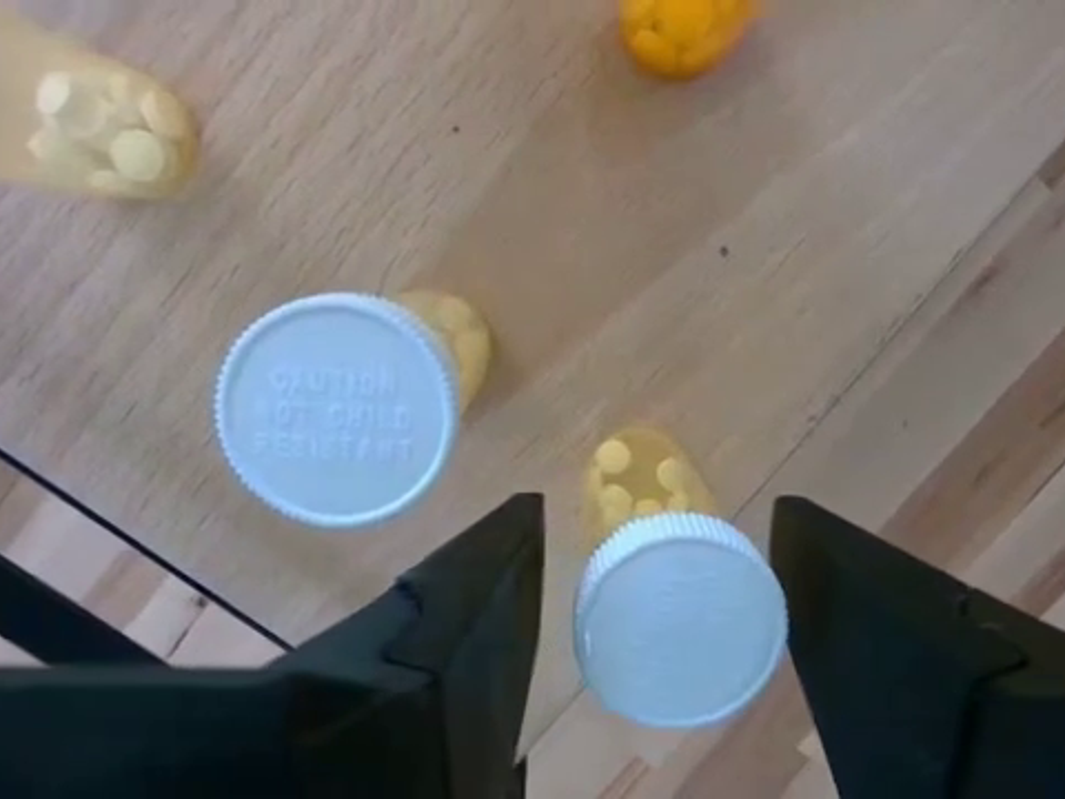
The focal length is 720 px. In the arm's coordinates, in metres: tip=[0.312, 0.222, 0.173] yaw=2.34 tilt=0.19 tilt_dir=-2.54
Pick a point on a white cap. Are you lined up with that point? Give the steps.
White cap: at (682, 622)
Where the gripper would land: (672, 531)
Gap right in the image ≈ -0.001 m
Gap up in the image ≈ -0.001 m
Image right, in the arm's axes = (cos(yaw), sin(yaw)) = (cos(2.34), sin(2.34)) = (-0.696, 0.718)
Image up, in the arm's axes = (-sin(yaw), cos(yaw)) = (-0.718, -0.696)
Move = gap right × image right + gap up × image up = -0.001 × (-0.696, 0.718) + (-0.001) × (-0.718, -0.696) = (0.001, 0.000) m
New position = tip + move = (0.312, 0.222) + (0.001, 0.000) = (0.313, 0.222) m
Distance to move = √(0.001² + 0.000²) = 0.001 m
Lined up (within 0.02 m)? 0.001 < 0.02, so yes
